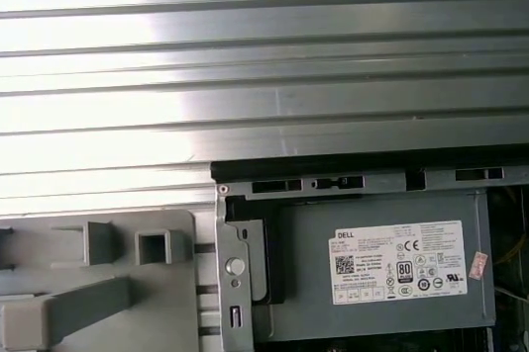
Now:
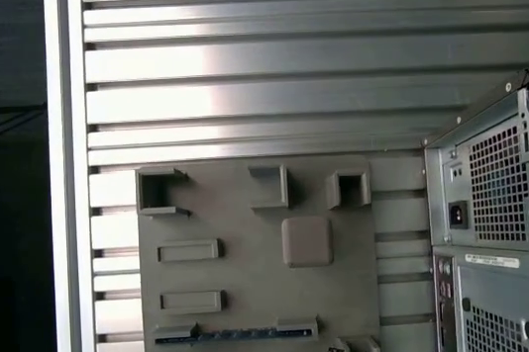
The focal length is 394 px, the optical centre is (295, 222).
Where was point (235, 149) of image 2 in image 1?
[61, 204]
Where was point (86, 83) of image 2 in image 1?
out of view
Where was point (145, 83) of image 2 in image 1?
out of view
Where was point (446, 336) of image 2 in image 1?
out of view
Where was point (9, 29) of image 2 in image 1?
out of view
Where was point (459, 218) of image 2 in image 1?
hidden
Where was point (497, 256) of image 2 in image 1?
hidden
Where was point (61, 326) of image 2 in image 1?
out of view
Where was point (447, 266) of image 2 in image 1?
hidden
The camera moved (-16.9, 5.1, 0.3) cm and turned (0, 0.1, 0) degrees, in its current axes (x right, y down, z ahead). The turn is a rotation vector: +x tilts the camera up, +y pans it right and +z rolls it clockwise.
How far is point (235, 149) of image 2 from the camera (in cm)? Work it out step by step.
Same point in image 1: (61, 204)
Lens distortion: small
Corrected for the turn = (61, 204) rotated by (0, -0.1, 0) degrees = (60, 204)
Disparity in x = 60 - 235 = -175 px
Pixels from centre = 60 - 295 = -235 px
Depth = (focal length × move right - pixels from centre × move ahead) / disparity = (394 × (-16.9) - (-235) × 0.3) / (-175) = (-6658.6 - (-70.5)) / (-175) = -6588.1 / (-175) = 37.6 cm
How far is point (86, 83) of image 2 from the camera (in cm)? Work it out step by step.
Same point in image 1: out of view, so can't triangulate
Depth by eye ≈ 37.6 cm
